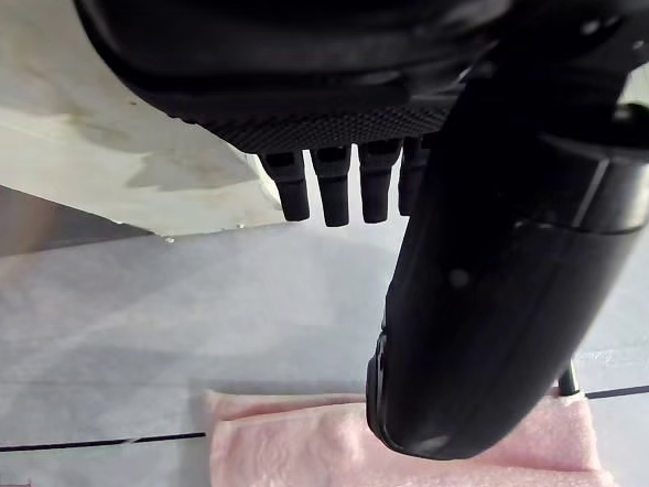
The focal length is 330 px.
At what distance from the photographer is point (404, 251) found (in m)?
0.065

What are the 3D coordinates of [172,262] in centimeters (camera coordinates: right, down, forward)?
(-17.1, 2.2, 39.2)

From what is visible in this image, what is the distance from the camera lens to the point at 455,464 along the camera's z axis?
271mm

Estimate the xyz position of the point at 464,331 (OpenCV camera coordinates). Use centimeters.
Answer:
(2.4, 1.5, 5.4)

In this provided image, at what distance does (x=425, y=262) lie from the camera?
0.185 feet

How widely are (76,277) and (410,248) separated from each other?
45.4 centimetres

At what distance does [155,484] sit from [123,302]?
0.194 meters

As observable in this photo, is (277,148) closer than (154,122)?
Yes

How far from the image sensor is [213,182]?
240mm

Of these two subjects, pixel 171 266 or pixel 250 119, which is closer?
pixel 250 119

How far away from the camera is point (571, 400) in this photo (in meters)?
0.262

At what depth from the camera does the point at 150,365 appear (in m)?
0.376

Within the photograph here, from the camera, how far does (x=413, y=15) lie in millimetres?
41

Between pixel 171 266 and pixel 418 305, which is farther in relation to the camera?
pixel 171 266

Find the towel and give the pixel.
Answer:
(312, 457)

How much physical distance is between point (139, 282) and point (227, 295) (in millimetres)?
103

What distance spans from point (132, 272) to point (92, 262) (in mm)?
51

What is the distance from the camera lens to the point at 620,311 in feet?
1.067
